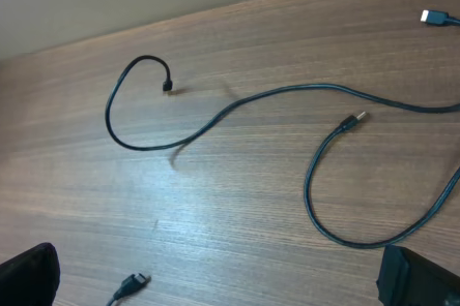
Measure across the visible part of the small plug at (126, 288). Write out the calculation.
Real size ≈ 5.3 cm
Edges: (113, 297), (145, 276)
Apparent size = sqrt((145 - 113)^2 + (297 - 276)^2) = 38 px
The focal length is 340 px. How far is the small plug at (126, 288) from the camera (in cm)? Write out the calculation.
Distance = focal length * real size / apparent size = 340 * 5.3 / 38 = 47.4 cm
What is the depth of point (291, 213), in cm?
39.9
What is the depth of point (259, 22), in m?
0.53
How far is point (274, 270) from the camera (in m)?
0.39
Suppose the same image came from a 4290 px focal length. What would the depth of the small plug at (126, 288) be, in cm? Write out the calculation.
Distance = focal length * real size / apparent size = 4290 * 5.3 / 38 = 598.3 cm
